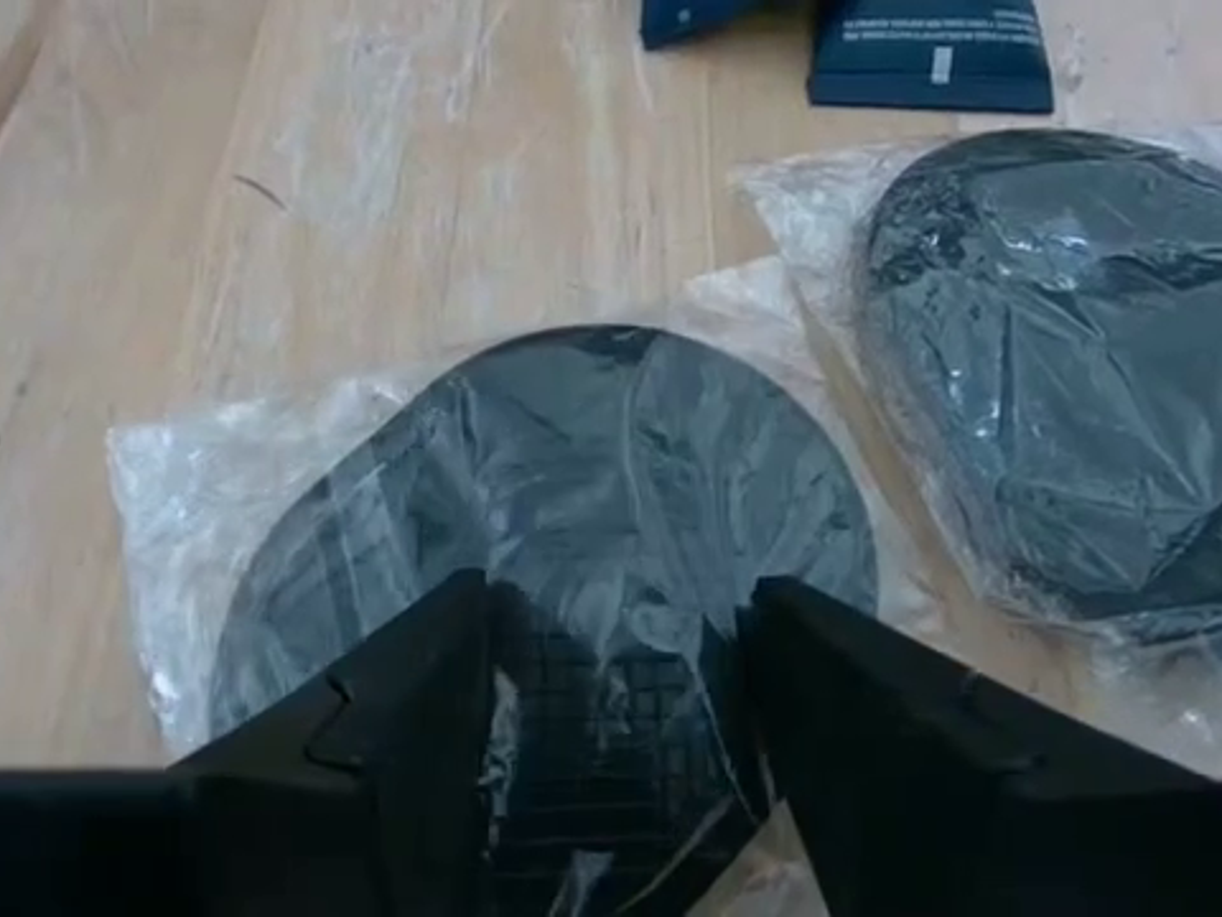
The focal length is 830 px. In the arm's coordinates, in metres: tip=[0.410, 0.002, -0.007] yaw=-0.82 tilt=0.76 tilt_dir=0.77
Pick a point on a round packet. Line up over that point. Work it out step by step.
Round packet: pixel (556, 551)
Spot straight below the gripper: (612, 603)
Error right in the picture ≈ -0.008 m
Error up in the picture ≈ 0.002 m
Picture right, in the arm's axes = (cos(yaw), sin(yaw)) = (cos(-0.82), sin(-0.82)) = (0.682, -0.731)
Picture up, in the arm's axes = (-sin(yaw), cos(yaw)) = (0.731, 0.682)
Move = error right × picture right + error up × picture up = -0.008 × (0.682, -0.731) + 0.002 × (0.731, 0.682) = (-0.004, 0.007) m
Goal = tip + move = (0.410, 0.002) + (-0.004, 0.007) = (0.406, 0.009) m
Length of the move = √((-0.004)² + 0.007²) = 0.008 m
Lined up before moving (within 0.02 m)? 0.008 < 0.02, so yes
